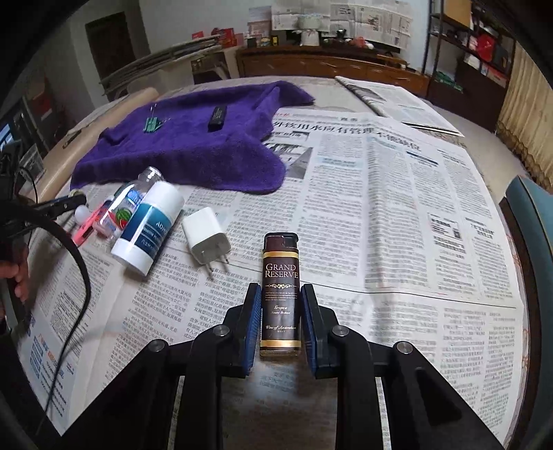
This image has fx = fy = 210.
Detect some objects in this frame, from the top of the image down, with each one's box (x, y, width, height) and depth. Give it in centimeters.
wooden cabinet: [236, 46, 192, 50]; 141.8 cm
newspaper: [335, 76, 128, 61]; 32.4 cm
purple towel: [71, 81, 243, 112]; 18.0 cm
black plastic object: [208, 105, 19, 27]; 25.5 cm
newspaper: [19, 108, 504, 341]; 15.2 cm
clear plastic bottle: [93, 166, 72, 76]; 15.8 cm
white blue bottle: [111, 181, 73, 95]; 13.3 cm
white charger plug: [182, 207, 49, 65]; 13.8 cm

